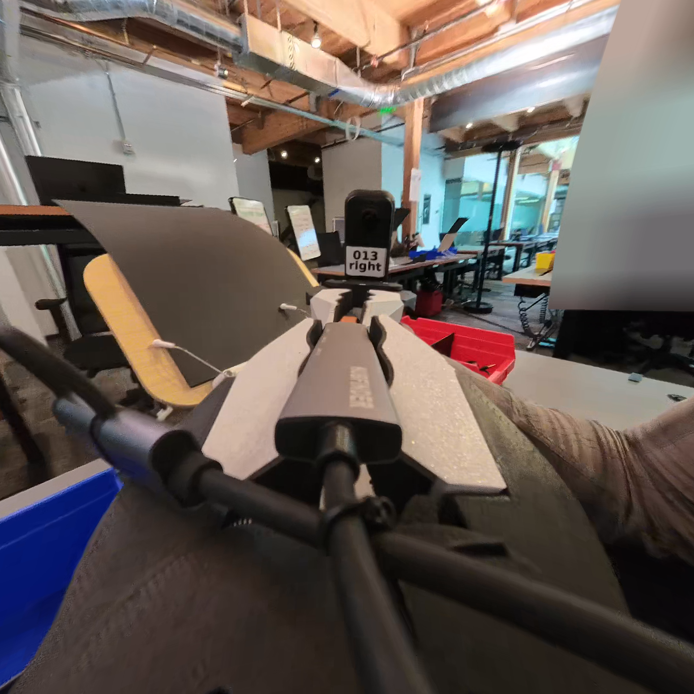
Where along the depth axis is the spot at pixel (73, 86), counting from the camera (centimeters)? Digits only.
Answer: 304.2
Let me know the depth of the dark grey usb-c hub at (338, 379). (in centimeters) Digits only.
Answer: 7.3
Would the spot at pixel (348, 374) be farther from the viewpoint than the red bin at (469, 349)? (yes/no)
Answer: no
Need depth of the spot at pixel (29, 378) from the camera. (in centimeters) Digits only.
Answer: 244.9
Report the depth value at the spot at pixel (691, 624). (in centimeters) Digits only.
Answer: 24.8
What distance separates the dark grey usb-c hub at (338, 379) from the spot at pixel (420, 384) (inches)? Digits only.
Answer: 1.2
